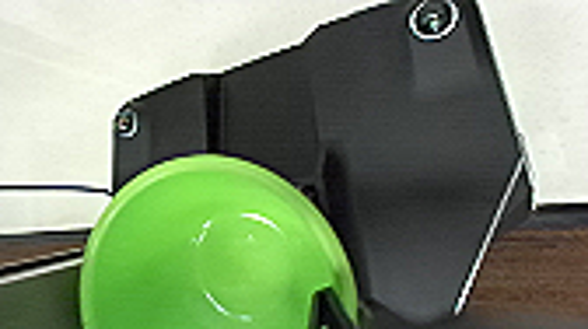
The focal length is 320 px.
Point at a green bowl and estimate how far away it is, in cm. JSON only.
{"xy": [211, 250], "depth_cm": 17.5}
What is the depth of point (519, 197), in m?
0.338
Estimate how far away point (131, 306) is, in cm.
16.2
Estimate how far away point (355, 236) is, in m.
0.385
